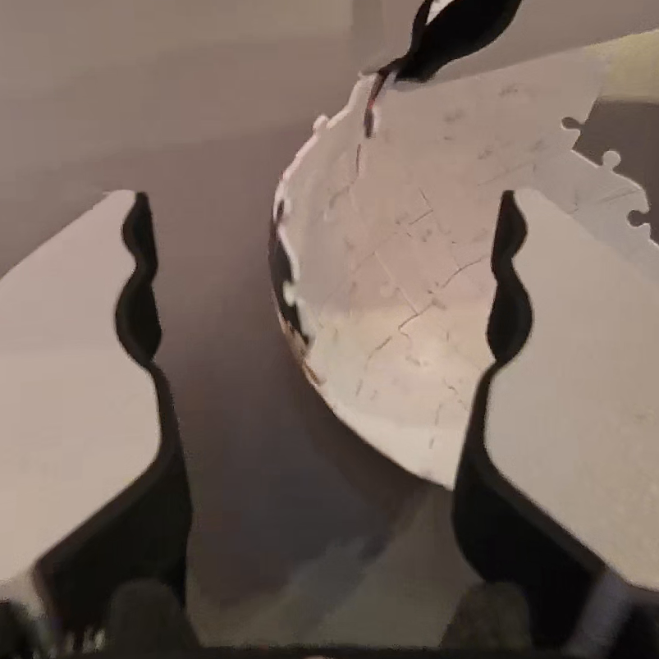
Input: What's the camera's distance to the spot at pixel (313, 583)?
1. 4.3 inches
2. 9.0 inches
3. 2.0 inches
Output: 2
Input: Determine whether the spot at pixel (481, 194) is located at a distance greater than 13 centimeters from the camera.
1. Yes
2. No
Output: 1
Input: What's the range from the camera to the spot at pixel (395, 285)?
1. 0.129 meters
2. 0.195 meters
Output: 2
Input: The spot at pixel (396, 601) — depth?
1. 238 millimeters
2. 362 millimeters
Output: 1
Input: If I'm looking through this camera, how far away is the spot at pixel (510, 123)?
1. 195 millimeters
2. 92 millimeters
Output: 1
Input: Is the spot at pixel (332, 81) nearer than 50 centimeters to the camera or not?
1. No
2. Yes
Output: 2
